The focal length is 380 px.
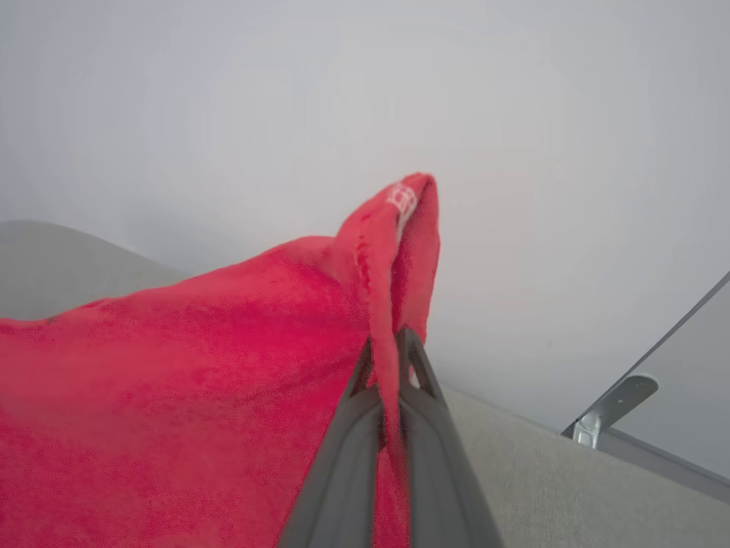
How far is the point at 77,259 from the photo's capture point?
557 millimetres

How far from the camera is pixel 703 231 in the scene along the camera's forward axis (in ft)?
1.025

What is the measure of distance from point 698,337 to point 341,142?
1.521 feet

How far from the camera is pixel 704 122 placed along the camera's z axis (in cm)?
26.8

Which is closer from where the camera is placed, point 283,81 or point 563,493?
point 563,493

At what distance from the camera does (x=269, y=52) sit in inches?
15.56

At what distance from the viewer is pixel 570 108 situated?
1.003 feet

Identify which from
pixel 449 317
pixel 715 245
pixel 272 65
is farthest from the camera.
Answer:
pixel 449 317

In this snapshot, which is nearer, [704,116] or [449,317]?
[704,116]

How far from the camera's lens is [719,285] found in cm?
33.5

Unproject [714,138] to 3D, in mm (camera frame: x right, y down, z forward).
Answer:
(269, -105, 271)

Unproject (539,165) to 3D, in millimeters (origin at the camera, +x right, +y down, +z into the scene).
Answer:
(162, -101, 344)

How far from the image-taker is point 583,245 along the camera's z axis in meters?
0.370

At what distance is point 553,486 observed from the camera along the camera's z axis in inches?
10.83

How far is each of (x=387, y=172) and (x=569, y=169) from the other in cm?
18.3

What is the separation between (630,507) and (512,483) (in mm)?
94

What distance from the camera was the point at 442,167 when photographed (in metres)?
0.388

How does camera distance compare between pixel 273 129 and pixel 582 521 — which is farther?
pixel 273 129

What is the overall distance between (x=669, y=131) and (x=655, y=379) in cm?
33.4

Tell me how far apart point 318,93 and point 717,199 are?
37.9 centimetres

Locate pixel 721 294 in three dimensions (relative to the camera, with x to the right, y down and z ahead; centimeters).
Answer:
(36.5, 2.0, 35.1)

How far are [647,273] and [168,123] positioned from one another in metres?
0.597

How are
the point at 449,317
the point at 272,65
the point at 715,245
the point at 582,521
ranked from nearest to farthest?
1. the point at 582,521
2. the point at 715,245
3. the point at 272,65
4. the point at 449,317
